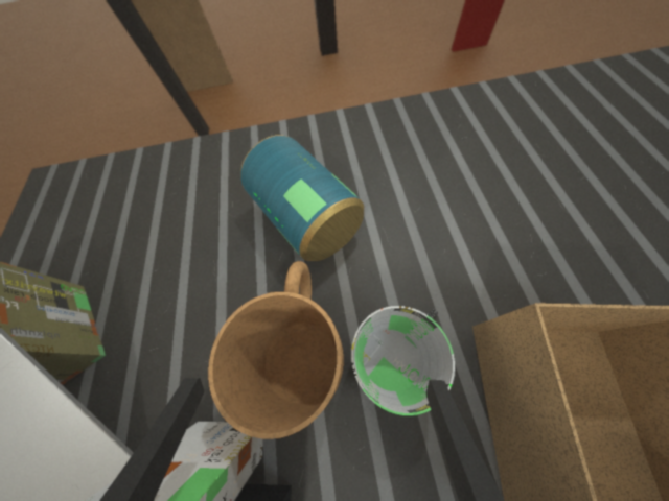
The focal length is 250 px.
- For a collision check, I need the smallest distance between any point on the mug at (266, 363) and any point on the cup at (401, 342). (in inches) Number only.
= 0.2
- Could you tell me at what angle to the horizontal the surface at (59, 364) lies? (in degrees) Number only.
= 90
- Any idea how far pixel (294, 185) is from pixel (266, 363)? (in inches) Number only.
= 6.0
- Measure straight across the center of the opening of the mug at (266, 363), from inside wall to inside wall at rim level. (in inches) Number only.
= 2.9
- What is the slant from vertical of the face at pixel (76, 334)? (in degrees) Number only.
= 0
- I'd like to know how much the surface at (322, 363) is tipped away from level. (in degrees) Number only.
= 0
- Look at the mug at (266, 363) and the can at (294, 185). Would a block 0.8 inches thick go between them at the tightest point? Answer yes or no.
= No
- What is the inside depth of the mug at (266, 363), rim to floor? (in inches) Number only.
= 3.0
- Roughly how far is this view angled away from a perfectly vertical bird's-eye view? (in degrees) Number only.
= 26
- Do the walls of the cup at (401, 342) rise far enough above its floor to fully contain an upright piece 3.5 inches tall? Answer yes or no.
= No
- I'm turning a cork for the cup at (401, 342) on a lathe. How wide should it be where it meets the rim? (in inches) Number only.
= 2.4
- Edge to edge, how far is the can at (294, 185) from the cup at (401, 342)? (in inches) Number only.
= 2.9
